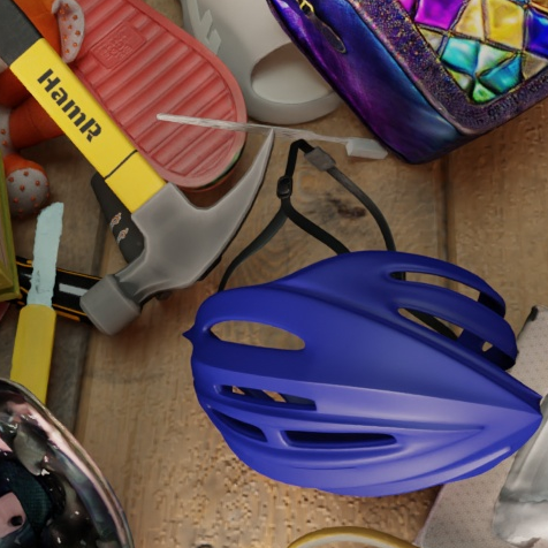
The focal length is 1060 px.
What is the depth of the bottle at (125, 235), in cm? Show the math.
Opposite edges: (93, 175), (161, 297)
True span across the line of sight ≈ 10.2 cm
Apparent span = sqrt((161 - 93)^2 + (297 - 175)^2) = 140 px
Depth = focal length * true span / apparent span = 1060 * 10.2 / 140 = 77.2 cm
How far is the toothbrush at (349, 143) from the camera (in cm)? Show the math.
Opposite edges: (156, 118), (387, 152)
True span across the line of sight ≈ 16.5 cm
Apparent span = sqrt((387 - 156)^2 + (152 - 118)^2) = 233 px
Depth = focal length * true span / apparent span = 1060 * 16.5 / 233 = 75.1 cm
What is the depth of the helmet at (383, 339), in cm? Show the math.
Opposite edges: (233, 257), (492, 467)
True span across the line of sight ≈ 19.8 cm
Apparent span = sqrt((492 - 233)^2 + (467 - 257)^2) = 333 px
Depth = focal length * true span / apparent span = 1060 * 19.8 / 333 = 63.0 cm
